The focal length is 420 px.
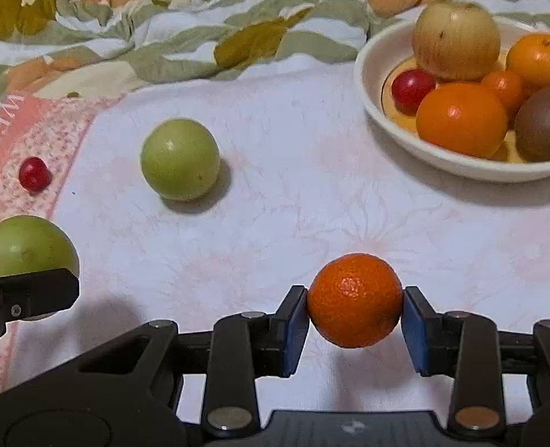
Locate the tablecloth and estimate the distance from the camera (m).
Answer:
[459,233], 0.232 m

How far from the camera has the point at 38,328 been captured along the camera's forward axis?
0.832 ft

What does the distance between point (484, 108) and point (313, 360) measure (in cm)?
17.6

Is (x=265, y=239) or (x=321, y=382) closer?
(x=321, y=382)

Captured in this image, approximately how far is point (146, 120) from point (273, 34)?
17.29 inches

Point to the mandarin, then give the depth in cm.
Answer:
(355, 299), 12.5 cm

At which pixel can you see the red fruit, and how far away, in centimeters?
(411, 89), 27.8 centimeters

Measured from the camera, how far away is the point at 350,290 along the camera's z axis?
0.127 m

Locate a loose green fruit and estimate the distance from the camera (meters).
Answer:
[181, 166], 0.261 meters

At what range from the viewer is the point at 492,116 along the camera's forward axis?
22.4 centimetres

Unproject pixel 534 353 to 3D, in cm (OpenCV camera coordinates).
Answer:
(5.6, 3.0, 7.8)

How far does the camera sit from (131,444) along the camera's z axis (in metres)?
0.053

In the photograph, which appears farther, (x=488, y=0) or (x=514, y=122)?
(x=488, y=0)

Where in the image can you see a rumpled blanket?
[211,18]

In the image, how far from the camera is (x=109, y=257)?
10.90 inches

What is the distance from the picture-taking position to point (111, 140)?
35.7cm

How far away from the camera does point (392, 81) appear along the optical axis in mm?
290

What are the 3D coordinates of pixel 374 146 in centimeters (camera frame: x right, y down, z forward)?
(6.9, -5.4, 28.7)

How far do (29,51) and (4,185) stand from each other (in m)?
0.748

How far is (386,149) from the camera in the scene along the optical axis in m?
0.283

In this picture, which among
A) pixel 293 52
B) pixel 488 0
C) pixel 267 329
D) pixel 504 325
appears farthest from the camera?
pixel 488 0

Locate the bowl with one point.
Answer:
(482, 163)

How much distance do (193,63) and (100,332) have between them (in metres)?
0.612
